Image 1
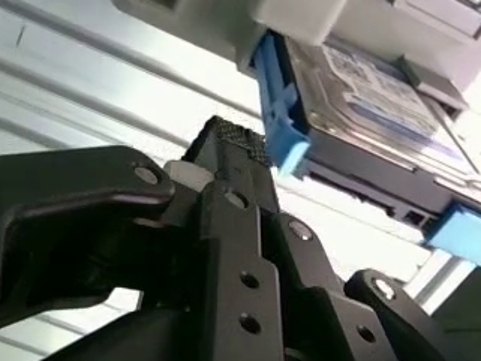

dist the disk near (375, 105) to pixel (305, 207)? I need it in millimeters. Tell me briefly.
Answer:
About 163 mm.
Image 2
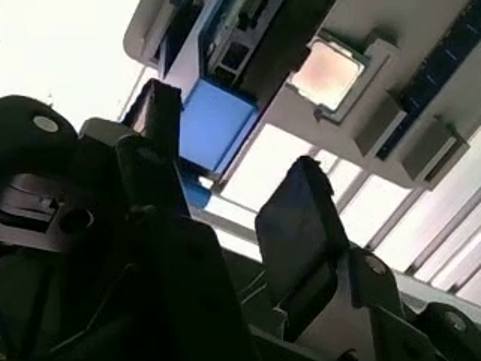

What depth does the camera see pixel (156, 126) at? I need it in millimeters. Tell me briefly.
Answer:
Pixel (156, 126) sits about 131 mm away.
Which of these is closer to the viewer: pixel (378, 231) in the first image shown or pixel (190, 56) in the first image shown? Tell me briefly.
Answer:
The closer one is pixel (190, 56) in the first image shown.
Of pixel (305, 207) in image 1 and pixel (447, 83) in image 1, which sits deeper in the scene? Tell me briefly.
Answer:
Pixel (305, 207) in image 1 is further away.
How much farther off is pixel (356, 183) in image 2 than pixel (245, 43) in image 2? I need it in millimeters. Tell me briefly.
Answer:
by 220 mm
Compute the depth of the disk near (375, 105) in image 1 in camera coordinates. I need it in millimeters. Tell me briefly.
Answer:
It's roughly 273 mm from the lens.
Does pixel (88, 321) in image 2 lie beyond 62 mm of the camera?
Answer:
Yes.
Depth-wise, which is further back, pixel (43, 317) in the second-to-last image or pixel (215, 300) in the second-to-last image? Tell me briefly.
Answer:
Pixel (43, 317) in the second-to-last image, by depth.
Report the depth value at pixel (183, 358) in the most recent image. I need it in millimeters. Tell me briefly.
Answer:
Estimated at 72 mm.
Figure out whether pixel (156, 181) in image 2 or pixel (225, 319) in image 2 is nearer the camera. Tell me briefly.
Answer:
Pixel (225, 319) in image 2, it seems.
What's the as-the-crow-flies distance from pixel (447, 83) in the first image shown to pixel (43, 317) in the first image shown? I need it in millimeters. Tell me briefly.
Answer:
My estimate is 353 mm.
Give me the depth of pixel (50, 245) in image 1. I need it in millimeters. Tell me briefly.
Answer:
I'd estimate 99 mm.
